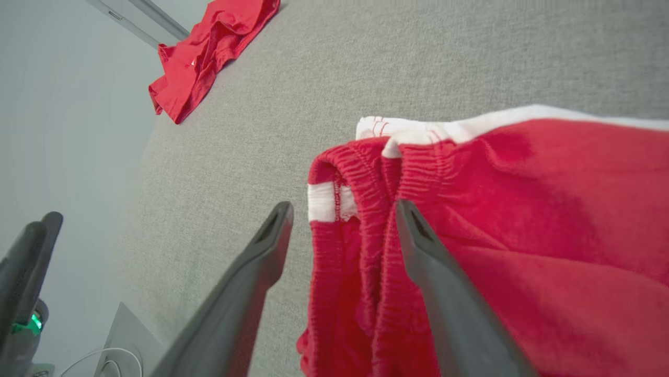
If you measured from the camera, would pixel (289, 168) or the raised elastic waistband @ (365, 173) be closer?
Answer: The raised elastic waistband @ (365, 173).
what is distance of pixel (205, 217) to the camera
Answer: 26.9 cm.
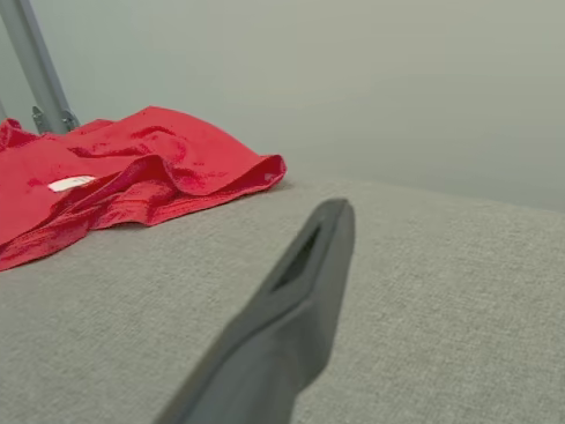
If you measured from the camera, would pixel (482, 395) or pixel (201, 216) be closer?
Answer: Pixel (482, 395).
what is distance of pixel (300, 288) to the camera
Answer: 8.8 cm.
